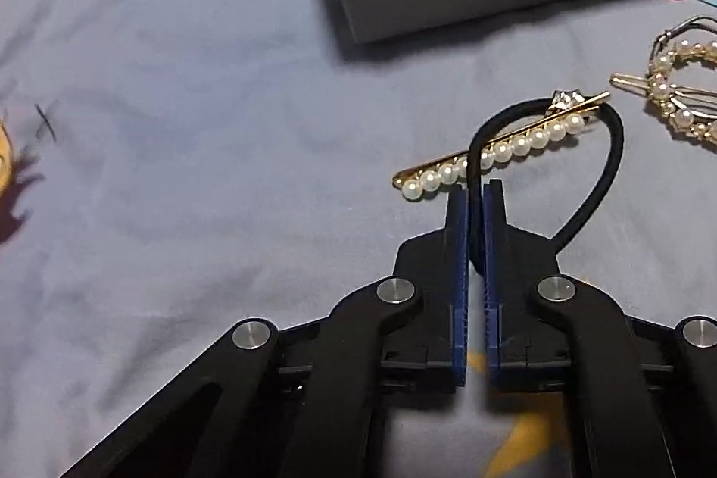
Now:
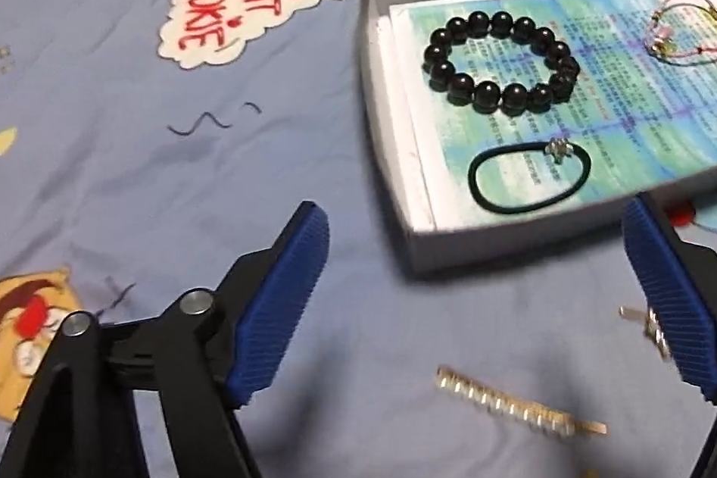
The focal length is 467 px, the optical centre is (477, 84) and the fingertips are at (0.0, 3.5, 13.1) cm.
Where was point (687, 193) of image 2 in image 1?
out of view
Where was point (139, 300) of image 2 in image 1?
[63, 118]
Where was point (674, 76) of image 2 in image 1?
out of view
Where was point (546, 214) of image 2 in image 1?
out of view
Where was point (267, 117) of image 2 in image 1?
out of view
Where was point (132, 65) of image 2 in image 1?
out of view
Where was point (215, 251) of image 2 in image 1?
[149, 55]
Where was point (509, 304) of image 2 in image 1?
[469, 74]
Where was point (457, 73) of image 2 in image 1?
out of view
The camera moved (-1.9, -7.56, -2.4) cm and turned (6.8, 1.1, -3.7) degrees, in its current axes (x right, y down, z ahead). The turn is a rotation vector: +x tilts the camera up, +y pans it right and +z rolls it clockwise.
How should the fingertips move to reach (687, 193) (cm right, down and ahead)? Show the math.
In image 1: out of view, so can't triangulate
Estimated depth ~ 19.7 cm
Right of the camera ~ 9.8 cm
Down from the camera ~ 5.1 cm
From the fingertips = (right, down, depth) - fingertips = (9.8, 5.1, 19.7) - (0.0, 3.5, 13.1) = (9.8, 1.6, 6.6) cm
Would closing now pinch that exact spot? no
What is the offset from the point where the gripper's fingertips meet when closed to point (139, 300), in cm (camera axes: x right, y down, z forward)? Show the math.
In image 1: (63, 118)
Lens distortion: too large to triangulate
Estimated depth ~ 14.8 cm
Right of the camera ~ -14.8 cm
Down from the camera ~ 9.4 cm
From the fingertips = (right, down, depth) - fingertips = (-14.8, 9.4, 14.8) - (0.0, 3.5, 13.1) = (-14.8, 5.9, 1.7) cm
Would closing now pinch that exact spot? no
